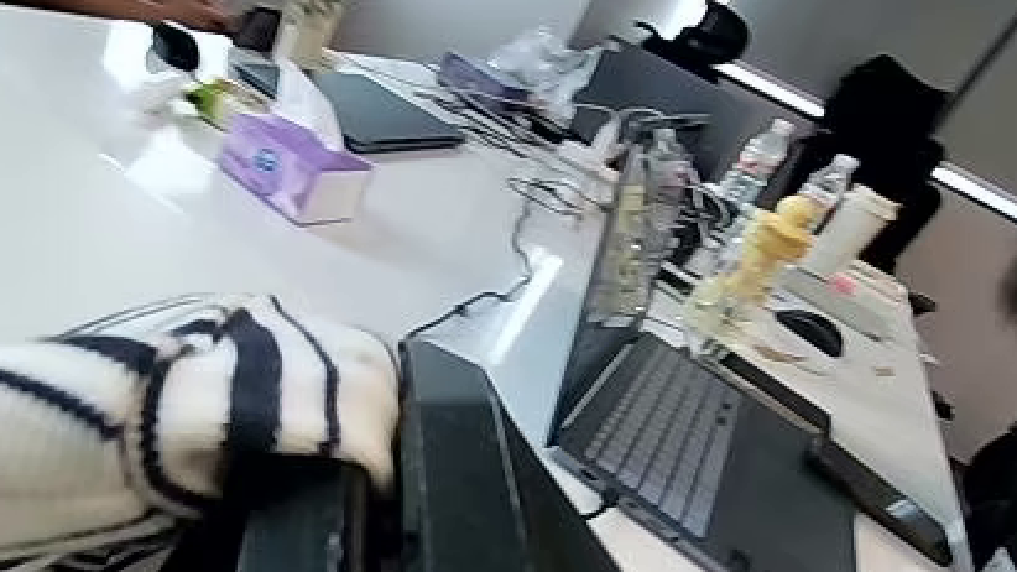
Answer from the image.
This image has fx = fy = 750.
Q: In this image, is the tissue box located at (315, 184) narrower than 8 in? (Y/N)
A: Y
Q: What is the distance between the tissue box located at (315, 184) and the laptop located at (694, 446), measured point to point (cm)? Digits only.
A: 43.2
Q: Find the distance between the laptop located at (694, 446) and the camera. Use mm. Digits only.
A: 687
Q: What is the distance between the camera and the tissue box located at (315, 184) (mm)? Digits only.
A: 730
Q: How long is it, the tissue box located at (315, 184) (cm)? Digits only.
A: 14.8
